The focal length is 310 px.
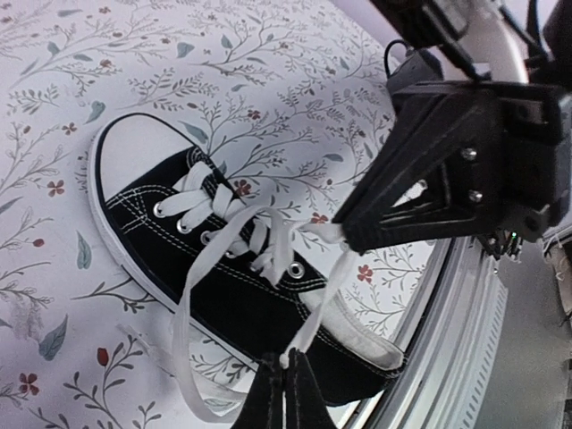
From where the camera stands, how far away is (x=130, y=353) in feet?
0.511

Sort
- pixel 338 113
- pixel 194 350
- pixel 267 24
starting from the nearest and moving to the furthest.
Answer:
pixel 194 350 → pixel 338 113 → pixel 267 24

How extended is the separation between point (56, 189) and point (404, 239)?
22.0cm

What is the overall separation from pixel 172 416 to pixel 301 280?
0.118 meters

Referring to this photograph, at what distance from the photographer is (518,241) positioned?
0.456 metres

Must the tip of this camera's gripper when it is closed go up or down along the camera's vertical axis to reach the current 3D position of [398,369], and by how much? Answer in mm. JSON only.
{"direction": "down", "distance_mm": 39}

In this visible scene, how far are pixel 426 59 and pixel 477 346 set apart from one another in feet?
1.339

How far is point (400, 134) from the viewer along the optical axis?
12.4 centimetres

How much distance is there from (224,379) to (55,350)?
0.109 metres

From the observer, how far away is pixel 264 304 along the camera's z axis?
0.179 metres

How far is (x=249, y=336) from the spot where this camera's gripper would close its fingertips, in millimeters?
79

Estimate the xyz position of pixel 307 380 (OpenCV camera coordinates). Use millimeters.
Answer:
(6, 46, 73)

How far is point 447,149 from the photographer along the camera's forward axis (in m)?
0.107

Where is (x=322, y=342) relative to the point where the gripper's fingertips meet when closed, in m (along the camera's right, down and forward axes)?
(0.024, 0.030, 0.082)

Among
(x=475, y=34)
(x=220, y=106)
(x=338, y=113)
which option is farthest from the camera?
(x=338, y=113)

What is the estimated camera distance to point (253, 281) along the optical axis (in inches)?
7.18

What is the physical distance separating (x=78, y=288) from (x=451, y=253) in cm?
38.7

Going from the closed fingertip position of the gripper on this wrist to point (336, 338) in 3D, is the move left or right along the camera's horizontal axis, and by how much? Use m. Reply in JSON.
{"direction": "right", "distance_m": 0.033}

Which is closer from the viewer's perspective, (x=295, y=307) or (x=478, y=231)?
(x=478, y=231)

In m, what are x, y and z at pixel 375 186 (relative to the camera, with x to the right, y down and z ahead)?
(0.037, -0.010, 0.118)

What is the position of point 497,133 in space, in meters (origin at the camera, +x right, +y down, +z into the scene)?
(0.090, -0.032, 0.104)

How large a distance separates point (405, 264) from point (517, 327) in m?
0.275

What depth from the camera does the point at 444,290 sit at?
30.6 cm

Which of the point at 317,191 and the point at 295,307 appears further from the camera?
the point at 317,191

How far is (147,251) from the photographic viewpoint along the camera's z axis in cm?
16.3

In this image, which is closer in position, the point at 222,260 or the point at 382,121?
the point at 222,260

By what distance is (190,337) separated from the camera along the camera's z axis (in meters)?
0.177
